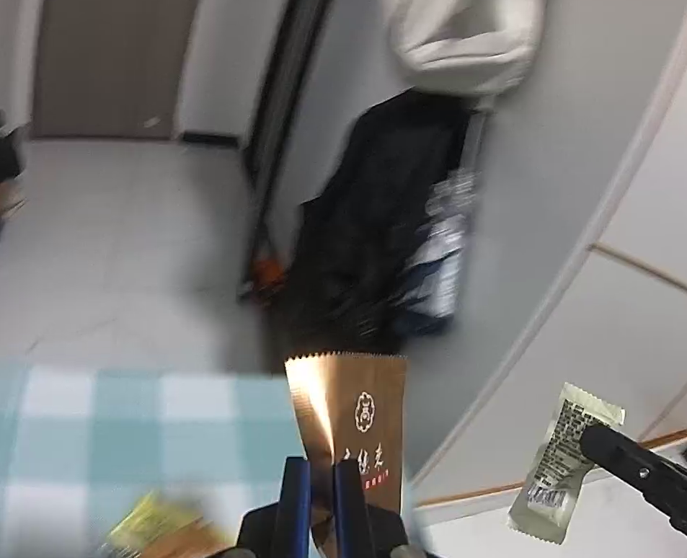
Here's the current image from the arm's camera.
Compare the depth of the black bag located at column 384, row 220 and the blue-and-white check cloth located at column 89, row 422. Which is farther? The black bag
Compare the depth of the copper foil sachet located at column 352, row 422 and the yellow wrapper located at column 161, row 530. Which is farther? The yellow wrapper
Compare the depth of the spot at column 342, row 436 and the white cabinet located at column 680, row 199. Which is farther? The white cabinet located at column 680, row 199
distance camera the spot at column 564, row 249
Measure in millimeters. Roughly 442 mm
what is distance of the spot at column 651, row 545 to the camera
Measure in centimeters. Roughly 94.9 cm
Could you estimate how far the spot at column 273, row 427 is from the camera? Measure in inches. Roughly 16.7 in
